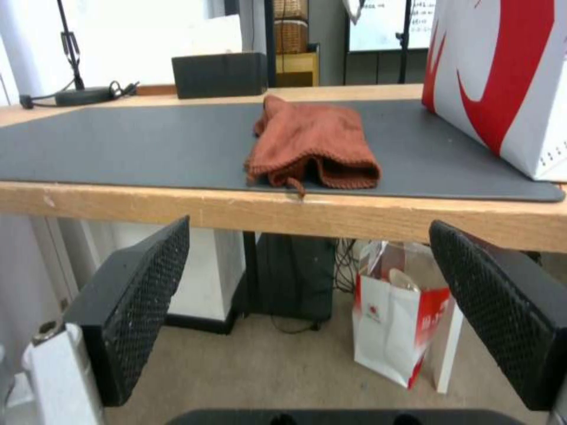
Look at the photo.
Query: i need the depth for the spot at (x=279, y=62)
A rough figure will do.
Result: 2.18 m.
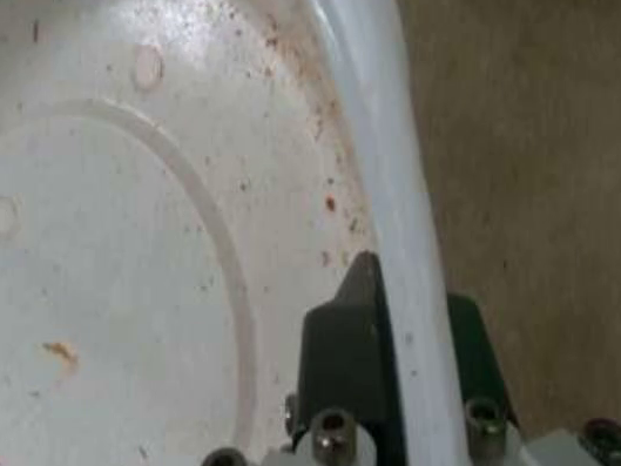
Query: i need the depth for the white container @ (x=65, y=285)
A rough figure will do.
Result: 0.19 m.
